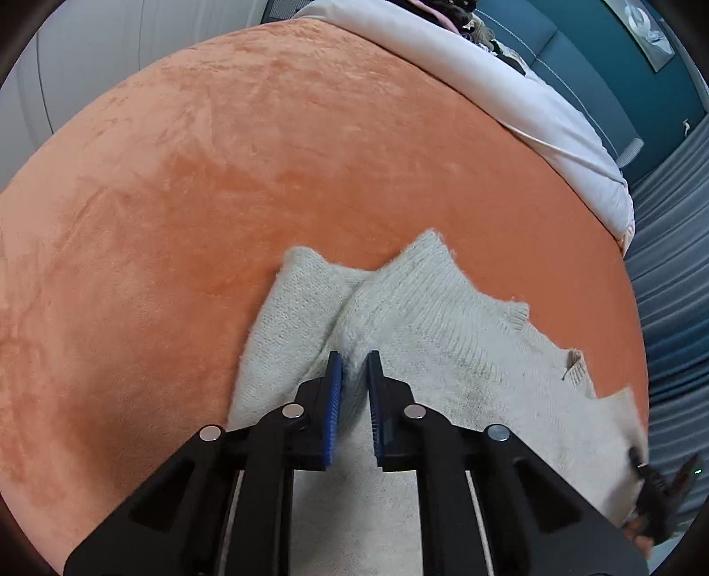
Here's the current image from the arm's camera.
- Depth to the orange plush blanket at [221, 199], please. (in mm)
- The camera is separated from the orange plush blanket at [221, 199] by 162 mm.
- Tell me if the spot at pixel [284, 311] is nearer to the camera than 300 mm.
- Yes
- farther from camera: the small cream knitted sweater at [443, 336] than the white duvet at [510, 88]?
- No
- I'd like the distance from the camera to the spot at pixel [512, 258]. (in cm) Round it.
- The camera sees the spot at pixel [512, 258] at a depth of 28 cm.
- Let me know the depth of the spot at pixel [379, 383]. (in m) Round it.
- Measured from the camera, the spot at pixel [379, 383] is 0.10 m away.
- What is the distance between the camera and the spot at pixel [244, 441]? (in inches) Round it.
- The camera sees the spot at pixel [244, 441] at a depth of 3 in.
